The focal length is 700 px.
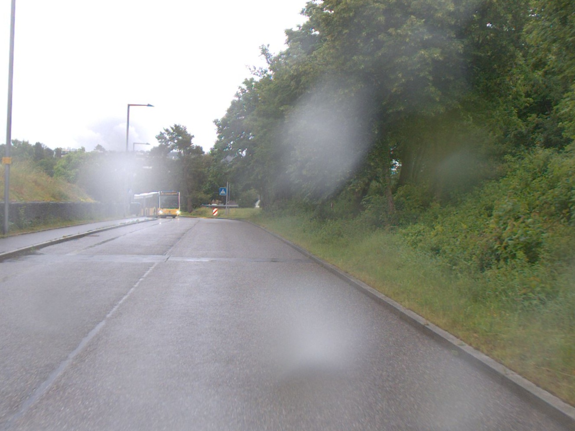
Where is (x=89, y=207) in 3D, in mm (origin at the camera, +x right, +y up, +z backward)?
(-11597, 426, -40514)

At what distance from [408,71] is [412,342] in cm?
1247

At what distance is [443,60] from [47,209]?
17810 millimetres

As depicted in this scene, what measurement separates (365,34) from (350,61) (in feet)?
2.64

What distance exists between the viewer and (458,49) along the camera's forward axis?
1991cm

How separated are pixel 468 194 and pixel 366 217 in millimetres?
7316

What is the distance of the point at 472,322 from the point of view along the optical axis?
302 inches

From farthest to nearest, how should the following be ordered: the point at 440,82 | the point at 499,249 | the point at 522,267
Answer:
the point at 440,82 → the point at 499,249 → the point at 522,267

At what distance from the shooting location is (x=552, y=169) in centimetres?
1622

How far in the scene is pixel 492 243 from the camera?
11669 millimetres

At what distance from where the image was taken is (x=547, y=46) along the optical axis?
13.3 meters

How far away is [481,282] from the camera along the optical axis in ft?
31.4

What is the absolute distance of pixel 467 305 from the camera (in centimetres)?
866

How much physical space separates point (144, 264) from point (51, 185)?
22.1m

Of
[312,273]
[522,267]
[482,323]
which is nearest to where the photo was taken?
[482,323]

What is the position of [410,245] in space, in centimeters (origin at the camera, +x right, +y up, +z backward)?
(259, -59, -1490)

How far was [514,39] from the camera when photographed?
19.3m

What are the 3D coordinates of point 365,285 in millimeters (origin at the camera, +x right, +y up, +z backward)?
(1281, -1096, -11581)

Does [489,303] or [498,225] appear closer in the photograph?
[489,303]

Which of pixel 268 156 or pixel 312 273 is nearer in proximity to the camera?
pixel 312 273

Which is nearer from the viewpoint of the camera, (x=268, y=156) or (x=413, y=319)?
(x=413, y=319)

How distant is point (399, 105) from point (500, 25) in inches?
157

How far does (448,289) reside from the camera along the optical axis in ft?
32.0
